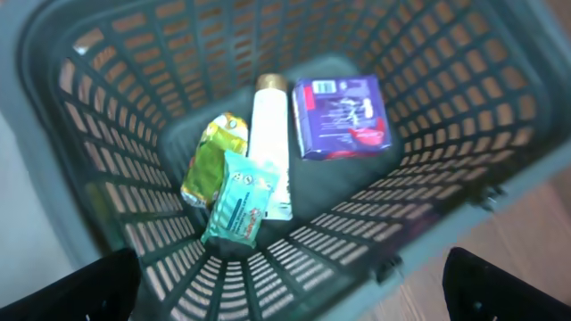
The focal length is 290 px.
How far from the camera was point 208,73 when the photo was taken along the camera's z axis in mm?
366

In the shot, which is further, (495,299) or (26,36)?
(26,36)

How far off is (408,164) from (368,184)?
68mm

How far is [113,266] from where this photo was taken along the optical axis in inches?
3.24

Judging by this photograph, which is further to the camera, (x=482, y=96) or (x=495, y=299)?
(x=482, y=96)

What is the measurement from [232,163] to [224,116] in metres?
0.067

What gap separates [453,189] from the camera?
263 millimetres

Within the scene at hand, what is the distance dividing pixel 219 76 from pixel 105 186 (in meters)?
0.228

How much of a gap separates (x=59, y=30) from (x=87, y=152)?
90 mm

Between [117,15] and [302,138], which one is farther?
[302,138]

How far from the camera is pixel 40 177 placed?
16.8 centimetres

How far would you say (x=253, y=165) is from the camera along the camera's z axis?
0.393 metres

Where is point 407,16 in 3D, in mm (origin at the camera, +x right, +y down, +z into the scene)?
(156, -190, 375)

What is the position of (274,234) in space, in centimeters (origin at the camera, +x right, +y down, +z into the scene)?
(-1.9, 10.6, 42.5)

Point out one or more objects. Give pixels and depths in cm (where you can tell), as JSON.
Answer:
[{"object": "mint-green sachet", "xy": [239, 198], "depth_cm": 38.4}, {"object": "purple packet", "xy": [341, 117], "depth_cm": 42.5}, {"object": "basket", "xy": [428, 169]}, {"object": "long white tube", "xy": [269, 147], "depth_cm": 42.9}, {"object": "crinkled green-and-yellow pouch", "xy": [211, 160], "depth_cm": 38.8}]

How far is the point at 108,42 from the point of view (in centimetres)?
24.2

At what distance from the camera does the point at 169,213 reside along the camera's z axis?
1.042 feet

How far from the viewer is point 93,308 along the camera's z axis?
76 mm
